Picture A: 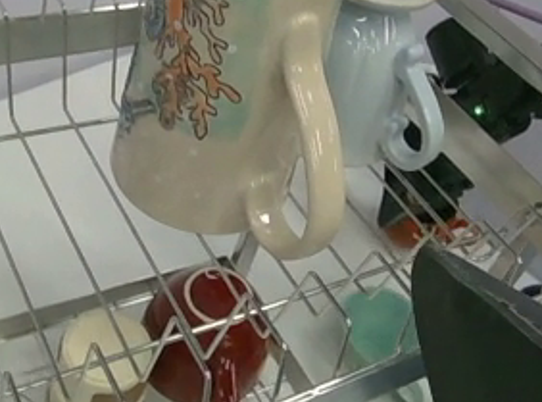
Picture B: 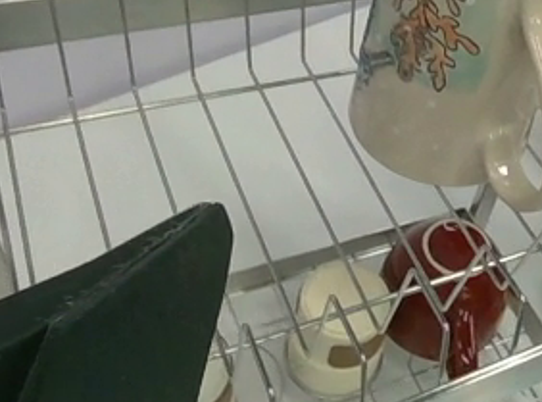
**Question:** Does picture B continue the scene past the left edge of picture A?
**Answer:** yes

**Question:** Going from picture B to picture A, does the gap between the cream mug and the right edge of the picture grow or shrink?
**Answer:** grow

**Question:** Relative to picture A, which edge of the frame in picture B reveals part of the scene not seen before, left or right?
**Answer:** left

